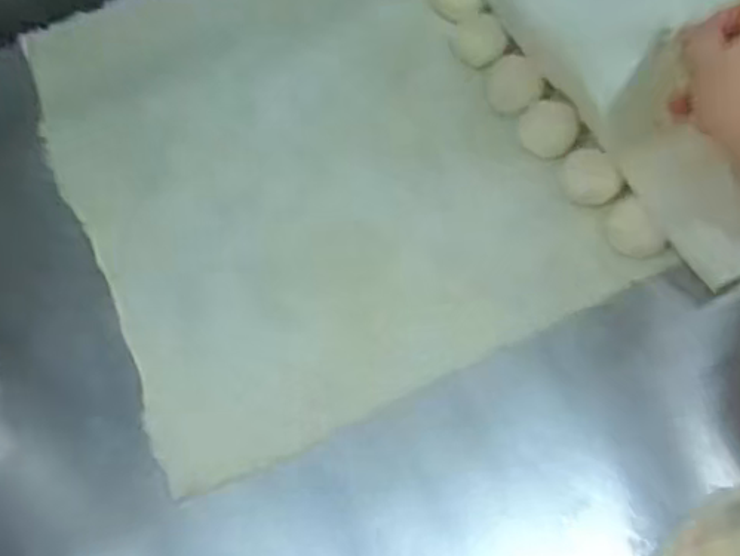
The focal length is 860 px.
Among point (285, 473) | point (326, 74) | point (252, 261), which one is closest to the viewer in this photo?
point (285, 473)

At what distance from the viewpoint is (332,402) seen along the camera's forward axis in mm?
570

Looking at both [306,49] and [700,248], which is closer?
[700,248]

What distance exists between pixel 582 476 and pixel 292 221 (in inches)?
10.72

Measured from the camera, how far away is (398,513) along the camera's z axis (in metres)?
0.528

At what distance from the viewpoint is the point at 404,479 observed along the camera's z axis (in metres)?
0.538

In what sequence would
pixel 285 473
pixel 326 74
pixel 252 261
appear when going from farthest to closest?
pixel 326 74
pixel 252 261
pixel 285 473

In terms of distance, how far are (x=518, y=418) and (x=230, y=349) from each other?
19.9 centimetres

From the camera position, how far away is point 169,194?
647 millimetres

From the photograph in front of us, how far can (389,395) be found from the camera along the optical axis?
1.860ft

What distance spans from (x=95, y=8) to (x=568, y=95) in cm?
39.2

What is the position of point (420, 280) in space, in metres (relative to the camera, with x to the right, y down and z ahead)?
(0.037, 0.003, 0.602)

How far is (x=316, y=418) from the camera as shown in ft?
1.857

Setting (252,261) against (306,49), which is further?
(306,49)

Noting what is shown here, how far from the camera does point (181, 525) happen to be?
21.38 inches

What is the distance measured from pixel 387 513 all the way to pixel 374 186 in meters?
0.243

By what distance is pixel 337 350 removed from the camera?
1.927ft

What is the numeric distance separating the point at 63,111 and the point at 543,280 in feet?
1.250

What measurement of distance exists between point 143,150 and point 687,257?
0.400 m

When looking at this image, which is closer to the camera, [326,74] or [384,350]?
[384,350]

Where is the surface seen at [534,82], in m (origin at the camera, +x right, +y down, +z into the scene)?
(0.124, -0.144, 0.647)

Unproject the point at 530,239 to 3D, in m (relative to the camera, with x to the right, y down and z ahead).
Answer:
(0.113, -0.026, 0.599)

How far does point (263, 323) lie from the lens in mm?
600
